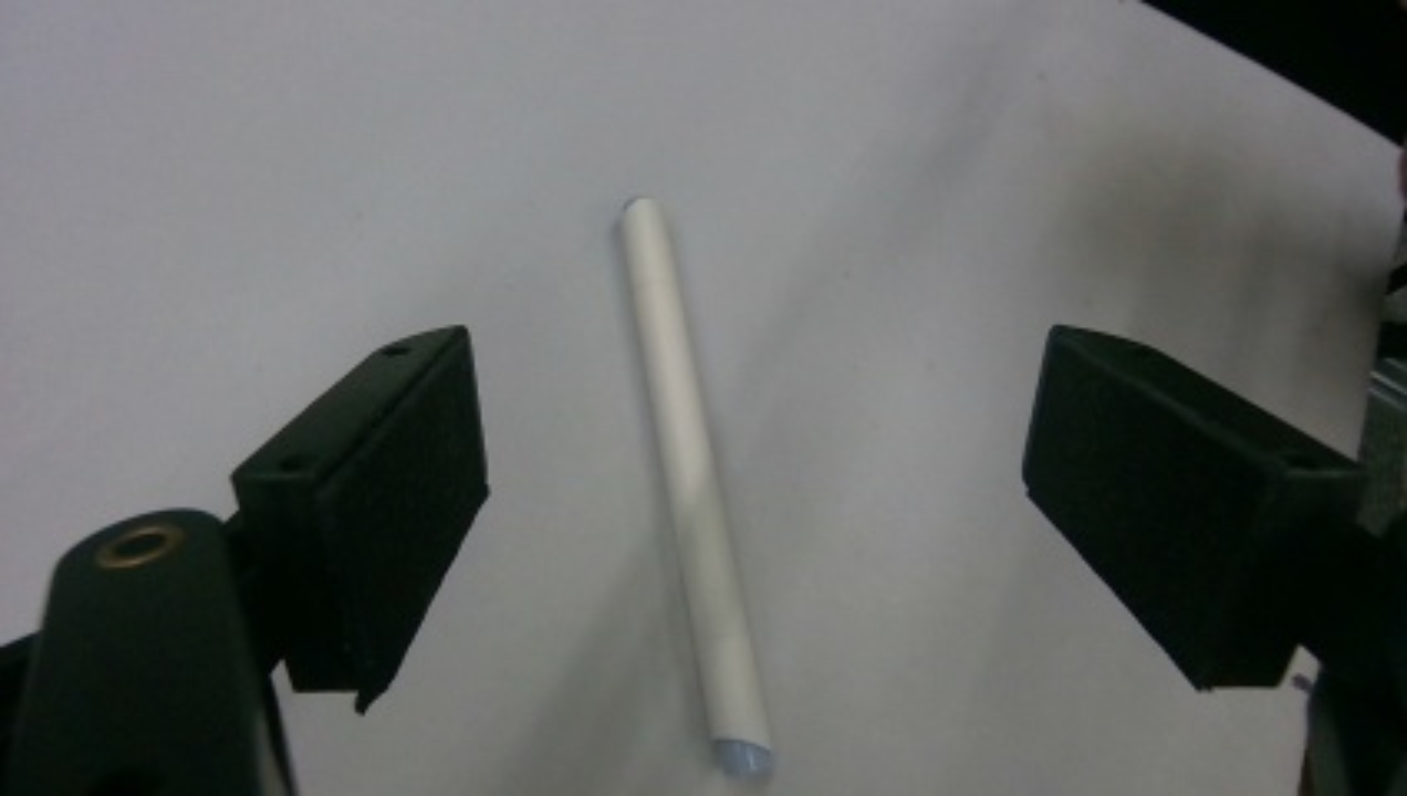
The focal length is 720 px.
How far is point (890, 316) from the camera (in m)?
0.21
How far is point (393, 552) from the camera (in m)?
0.08
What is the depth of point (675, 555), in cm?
18.0
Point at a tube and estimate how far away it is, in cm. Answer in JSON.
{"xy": [691, 482], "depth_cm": 18.5}
